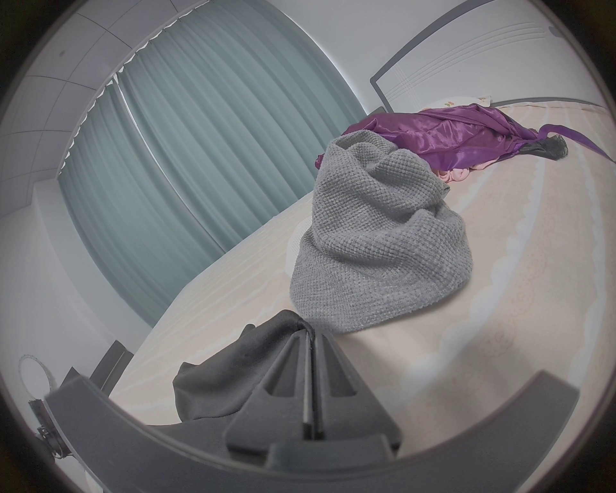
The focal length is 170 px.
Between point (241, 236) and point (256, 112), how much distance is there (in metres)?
1.03

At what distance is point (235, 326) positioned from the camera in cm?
21.6

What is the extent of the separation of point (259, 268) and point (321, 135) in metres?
1.30

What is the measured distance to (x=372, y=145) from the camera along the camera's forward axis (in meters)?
0.13

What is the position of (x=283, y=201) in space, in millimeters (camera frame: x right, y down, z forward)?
(-201, -375, 1348)

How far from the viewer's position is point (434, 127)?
7.29 inches

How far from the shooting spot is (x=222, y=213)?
1.30 m

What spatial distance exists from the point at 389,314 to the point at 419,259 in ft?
0.12

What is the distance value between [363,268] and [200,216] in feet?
5.03

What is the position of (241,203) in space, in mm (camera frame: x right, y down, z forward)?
(-547, -359, 1294)

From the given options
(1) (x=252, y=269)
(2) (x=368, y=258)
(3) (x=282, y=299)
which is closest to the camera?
(2) (x=368, y=258)

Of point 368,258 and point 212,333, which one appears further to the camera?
point 212,333

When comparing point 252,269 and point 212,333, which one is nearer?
point 212,333

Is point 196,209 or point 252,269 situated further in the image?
point 196,209

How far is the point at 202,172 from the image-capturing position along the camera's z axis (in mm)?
1150

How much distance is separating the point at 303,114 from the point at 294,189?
2.074 feet

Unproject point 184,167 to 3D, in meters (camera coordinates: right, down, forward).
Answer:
(-1.026, -0.657, 1.104)

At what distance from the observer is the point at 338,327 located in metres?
0.11

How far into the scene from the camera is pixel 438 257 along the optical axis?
0.08 meters

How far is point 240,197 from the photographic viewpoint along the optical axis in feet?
4.20

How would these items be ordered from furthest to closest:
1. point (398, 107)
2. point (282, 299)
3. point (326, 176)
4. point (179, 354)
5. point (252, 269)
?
point (398, 107), point (252, 269), point (179, 354), point (282, 299), point (326, 176)

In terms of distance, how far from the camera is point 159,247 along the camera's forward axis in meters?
1.29

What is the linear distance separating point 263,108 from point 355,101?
2.568 feet
